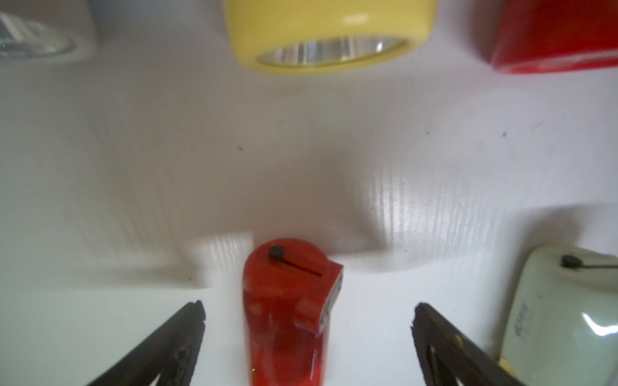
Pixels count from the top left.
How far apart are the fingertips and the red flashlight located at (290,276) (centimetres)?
My estimate: 2.3 centimetres.

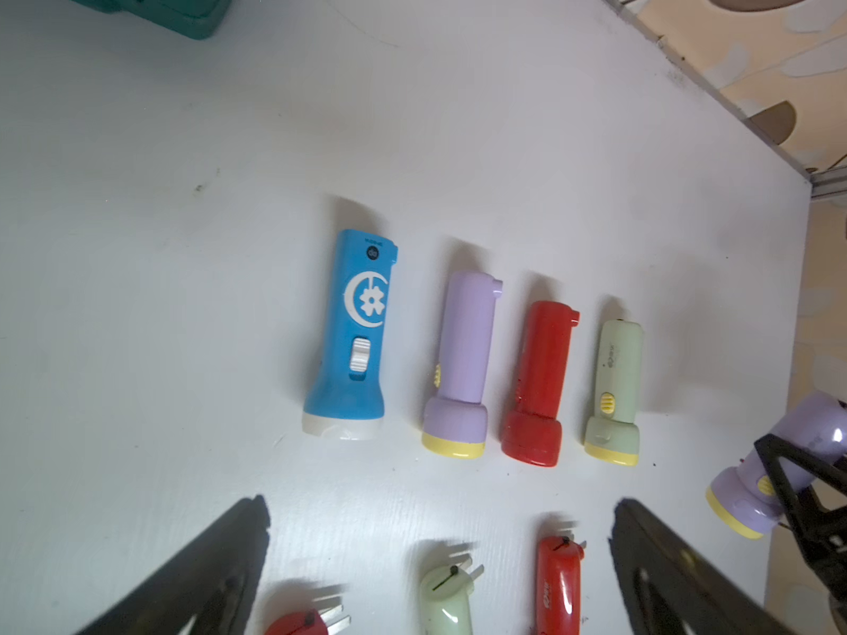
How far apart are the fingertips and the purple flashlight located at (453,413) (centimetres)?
My estimate: 14.3 centimetres.

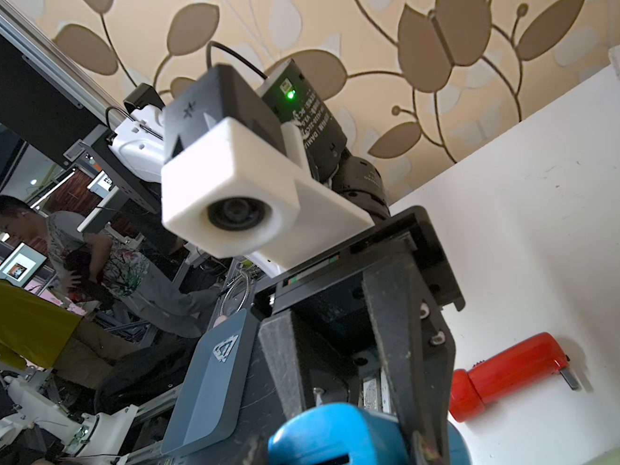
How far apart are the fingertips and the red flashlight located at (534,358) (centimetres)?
My estimate: 28.2 centimetres.

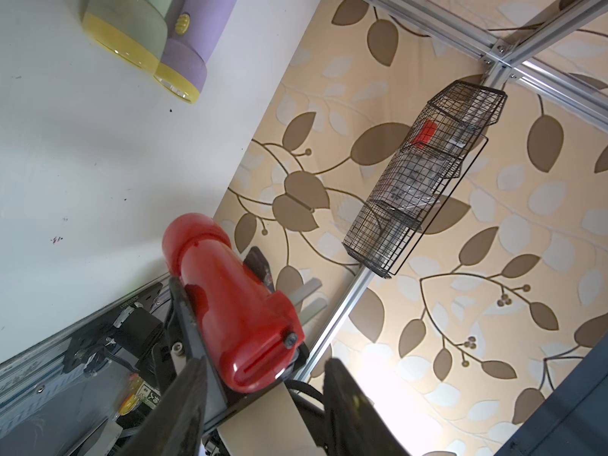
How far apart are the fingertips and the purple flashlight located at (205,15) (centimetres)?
My estimate: 26.1 centimetres.

